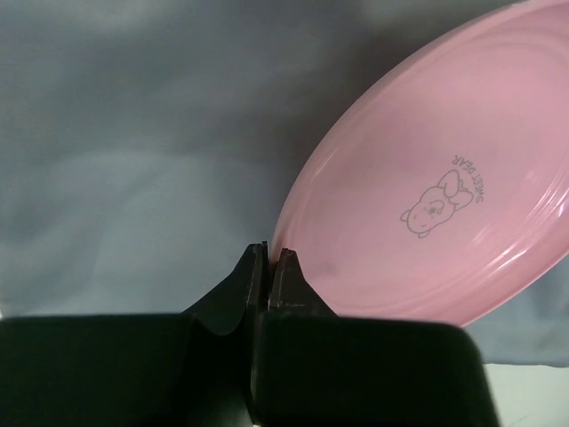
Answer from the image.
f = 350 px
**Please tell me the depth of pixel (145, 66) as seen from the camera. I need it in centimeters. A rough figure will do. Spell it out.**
fifteen centimetres

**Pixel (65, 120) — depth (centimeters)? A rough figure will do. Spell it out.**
fifteen centimetres

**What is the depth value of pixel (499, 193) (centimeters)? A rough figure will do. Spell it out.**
nineteen centimetres

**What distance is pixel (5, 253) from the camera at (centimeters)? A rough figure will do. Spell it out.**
eighteen centimetres

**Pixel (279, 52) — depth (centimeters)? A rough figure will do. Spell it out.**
fifteen centimetres

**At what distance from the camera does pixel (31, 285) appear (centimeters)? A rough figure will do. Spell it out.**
nineteen centimetres

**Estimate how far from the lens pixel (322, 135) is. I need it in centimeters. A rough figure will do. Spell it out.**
eighteen centimetres

